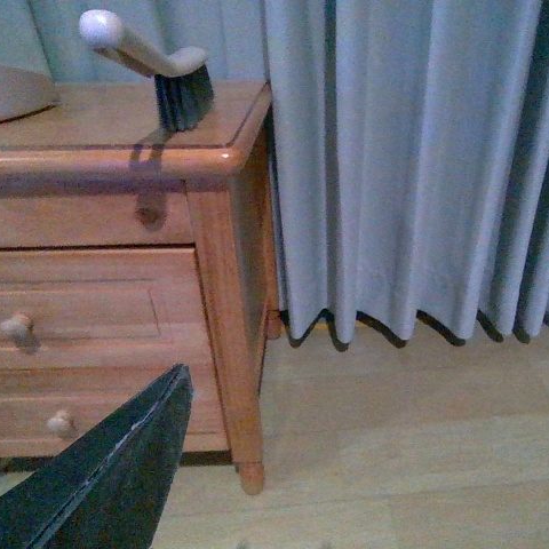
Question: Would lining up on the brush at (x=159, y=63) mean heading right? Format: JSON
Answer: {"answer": false}

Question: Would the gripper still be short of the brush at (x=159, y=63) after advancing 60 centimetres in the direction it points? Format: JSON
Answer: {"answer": false}

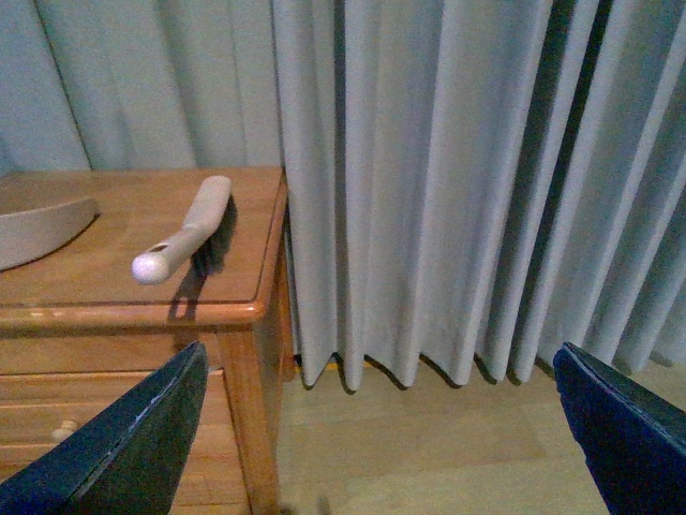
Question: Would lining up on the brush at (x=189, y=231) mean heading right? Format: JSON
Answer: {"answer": false}

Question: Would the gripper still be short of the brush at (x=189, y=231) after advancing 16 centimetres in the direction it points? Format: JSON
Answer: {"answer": true}

